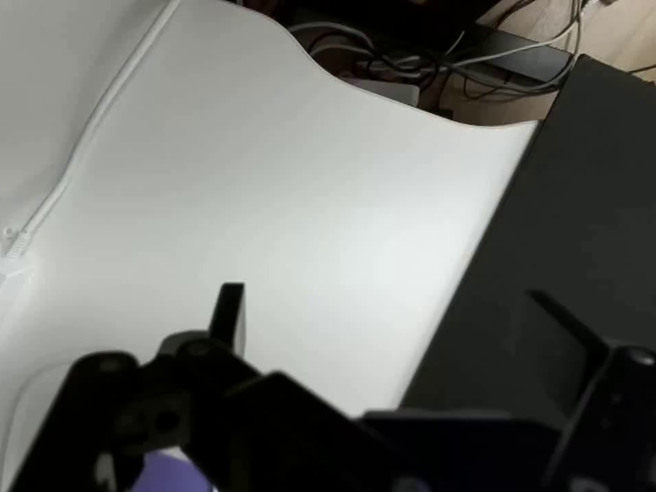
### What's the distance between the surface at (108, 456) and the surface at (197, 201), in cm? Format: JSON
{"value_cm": 39.2}

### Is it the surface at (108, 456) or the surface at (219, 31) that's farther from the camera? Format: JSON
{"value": "surface at (219, 31)"}

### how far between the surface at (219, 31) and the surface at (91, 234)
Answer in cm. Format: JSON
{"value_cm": 22.0}

